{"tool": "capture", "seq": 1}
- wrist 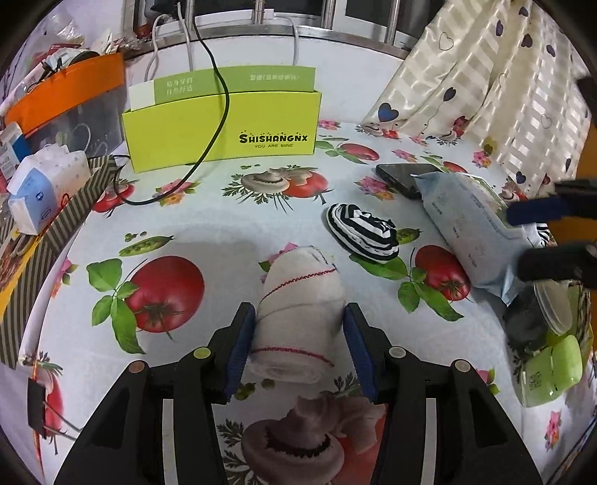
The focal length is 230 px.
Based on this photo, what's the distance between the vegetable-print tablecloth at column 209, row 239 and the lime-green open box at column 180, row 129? 6.7 inches
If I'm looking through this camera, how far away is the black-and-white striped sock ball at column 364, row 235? 6.9 inches
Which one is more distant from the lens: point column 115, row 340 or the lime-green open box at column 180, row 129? the lime-green open box at column 180, row 129
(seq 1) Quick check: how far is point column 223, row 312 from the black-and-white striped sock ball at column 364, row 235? 4.7 inches
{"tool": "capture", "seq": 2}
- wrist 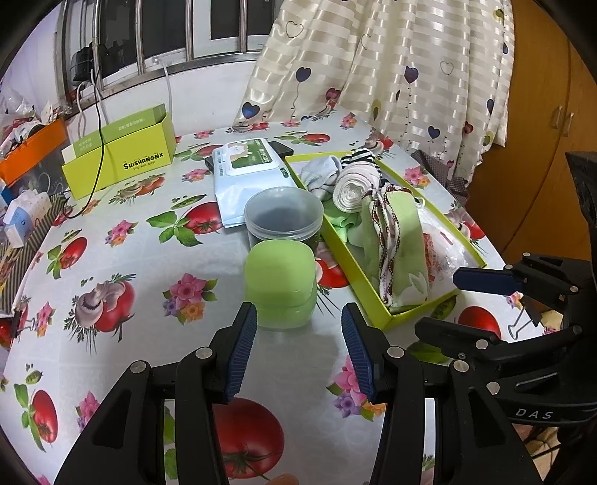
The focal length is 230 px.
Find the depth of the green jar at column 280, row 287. 5.6 inches
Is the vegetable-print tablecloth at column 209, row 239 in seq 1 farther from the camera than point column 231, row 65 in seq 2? no
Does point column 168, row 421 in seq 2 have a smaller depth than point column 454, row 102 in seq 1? yes
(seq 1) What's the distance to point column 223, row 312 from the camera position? 5.7 inches
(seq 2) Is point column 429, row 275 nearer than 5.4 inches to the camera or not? no
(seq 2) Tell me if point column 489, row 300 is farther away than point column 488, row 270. yes
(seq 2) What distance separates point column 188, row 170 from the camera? 14.9 inches
